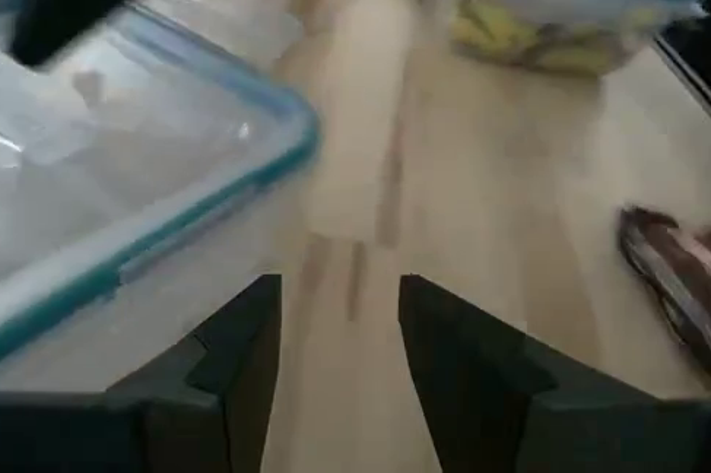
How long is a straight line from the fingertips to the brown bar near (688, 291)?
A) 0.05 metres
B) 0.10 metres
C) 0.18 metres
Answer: C
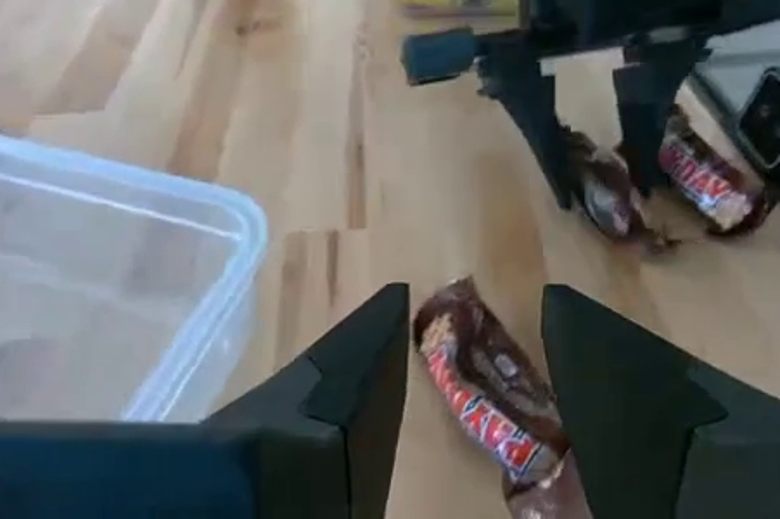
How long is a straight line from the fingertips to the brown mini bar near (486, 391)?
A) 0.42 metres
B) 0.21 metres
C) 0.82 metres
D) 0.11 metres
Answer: D
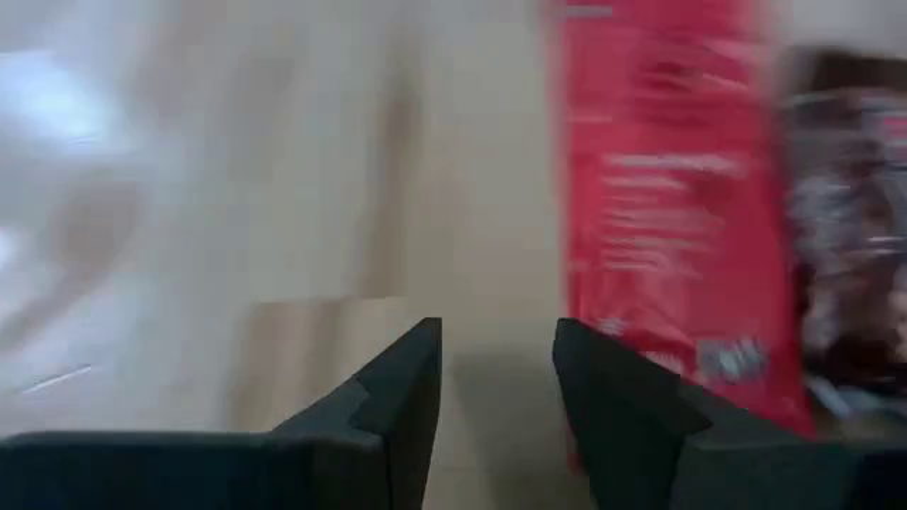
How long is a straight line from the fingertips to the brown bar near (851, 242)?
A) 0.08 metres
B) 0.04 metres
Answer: A
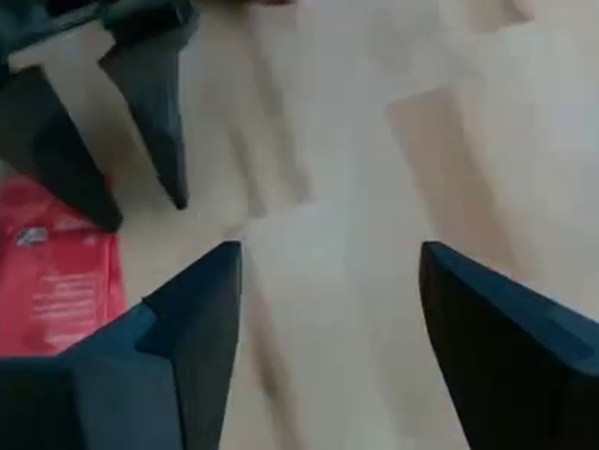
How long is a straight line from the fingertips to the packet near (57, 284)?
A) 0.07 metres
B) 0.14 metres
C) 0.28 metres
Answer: B
